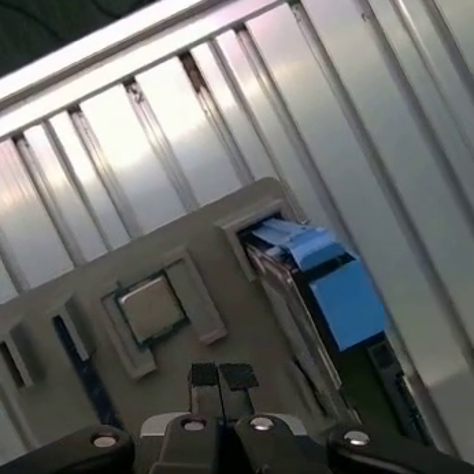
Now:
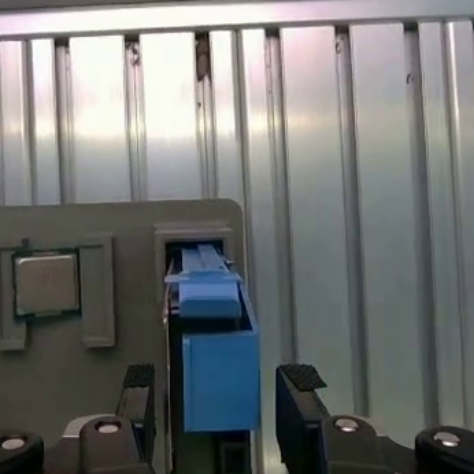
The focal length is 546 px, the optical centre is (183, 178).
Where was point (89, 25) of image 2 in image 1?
[90, 86]
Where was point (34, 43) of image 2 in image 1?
[52, 120]
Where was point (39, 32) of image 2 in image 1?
[52, 110]
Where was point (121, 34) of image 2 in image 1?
[119, 83]
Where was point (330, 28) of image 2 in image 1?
[284, 4]
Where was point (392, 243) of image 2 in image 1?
[409, 154]
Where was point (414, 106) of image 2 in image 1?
[378, 37]
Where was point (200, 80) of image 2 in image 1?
[198, 91]
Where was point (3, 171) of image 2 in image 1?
[73, 235]
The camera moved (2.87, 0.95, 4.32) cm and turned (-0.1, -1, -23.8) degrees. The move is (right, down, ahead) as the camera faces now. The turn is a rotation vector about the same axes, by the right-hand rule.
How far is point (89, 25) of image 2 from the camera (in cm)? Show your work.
Same point in image 1: (90, 86)
Lens distortion: small
Corrected for the turn = (90, 86) rotated by (0.1, 1, 23.8) degrees = (145, 58)
Disparity in x = 145 - 89 = 56 px
Pixels from centre = 145 - 183 = -38 px
Depth = (focal length * move right - pixels from centre * move ahead) / disparity = (546 * 2.87 - (-38) * 4.32) / 56 = (1567.02 - (-164.16)) / 56 = 1731.18 / 56 = 30.9 cm
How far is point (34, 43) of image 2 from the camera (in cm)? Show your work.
Same point in image 1: (52, 120)
Lens distortion: small
Corrected for the turn = (52, 120) rotated by (0.1, 1, 23.8) degrees = (96, 73)
Disparity in x = 96 - 34 = 62 px
Pixels from centre = 96 - 183 = -87 px
Depth = (focal length * move right - pixels from centre * move ahead) / disparity = (546 * 2.87 - (-87) * 4.32) / 62 = (1567.02 - (-375.84)) / 62 = 1942.86 / 62 = 31.3 cm
